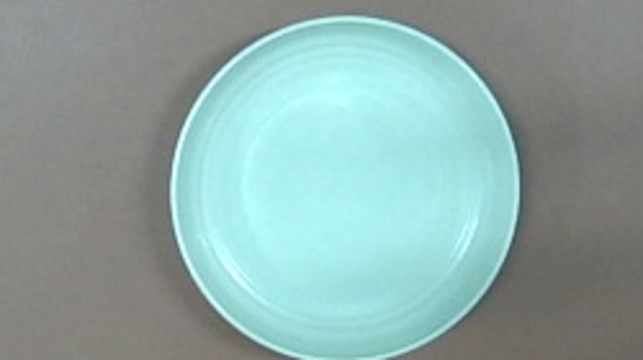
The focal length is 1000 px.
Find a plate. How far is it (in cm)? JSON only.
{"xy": [345, 173], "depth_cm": 54.4}
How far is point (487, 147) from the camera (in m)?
0.53
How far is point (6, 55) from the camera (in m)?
0.53
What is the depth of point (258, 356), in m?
0.56
